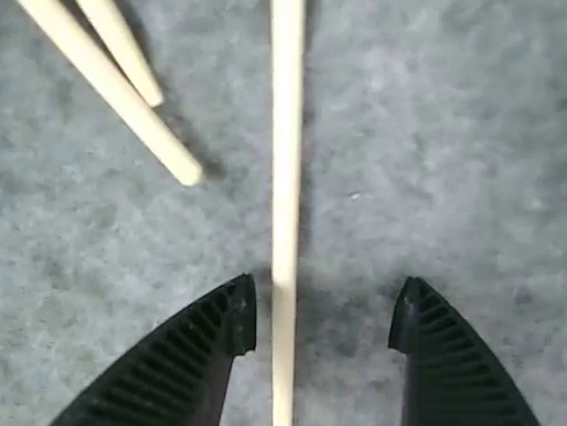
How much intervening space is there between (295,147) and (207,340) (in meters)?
0.045

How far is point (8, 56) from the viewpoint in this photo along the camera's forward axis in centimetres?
10.9

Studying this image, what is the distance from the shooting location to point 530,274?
0.123 metres

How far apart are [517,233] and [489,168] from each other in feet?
0.063

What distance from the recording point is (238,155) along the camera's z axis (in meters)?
0.115

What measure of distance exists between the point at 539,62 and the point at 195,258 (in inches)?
3.57

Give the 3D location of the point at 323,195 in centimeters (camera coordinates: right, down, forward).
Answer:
(1.0, -0.4, 11.8)

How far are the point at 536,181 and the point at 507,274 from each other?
0.025 metres

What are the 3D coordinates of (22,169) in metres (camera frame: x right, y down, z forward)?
(-0.063, -0.010, 0.122)

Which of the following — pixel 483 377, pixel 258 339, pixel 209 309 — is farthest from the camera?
pixel 258 339

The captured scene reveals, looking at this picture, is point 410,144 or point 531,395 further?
point 531,395

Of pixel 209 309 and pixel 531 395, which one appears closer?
pixel 209 309

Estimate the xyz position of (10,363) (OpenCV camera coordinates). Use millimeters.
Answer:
(-82, 45, 152)

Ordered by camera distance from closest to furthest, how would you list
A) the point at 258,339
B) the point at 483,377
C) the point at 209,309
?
the point at 483,377
the point at 209,309
the point at 258,339

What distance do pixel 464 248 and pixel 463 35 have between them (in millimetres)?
50

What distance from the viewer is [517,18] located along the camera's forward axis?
0.097 meters

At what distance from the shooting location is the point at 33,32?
107 millimetres

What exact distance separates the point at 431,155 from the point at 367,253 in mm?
29

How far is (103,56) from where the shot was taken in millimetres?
104

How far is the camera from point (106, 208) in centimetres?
12.5

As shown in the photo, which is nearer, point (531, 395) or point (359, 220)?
point (359, 220)

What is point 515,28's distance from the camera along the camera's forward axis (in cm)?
9.8

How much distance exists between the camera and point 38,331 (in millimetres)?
145
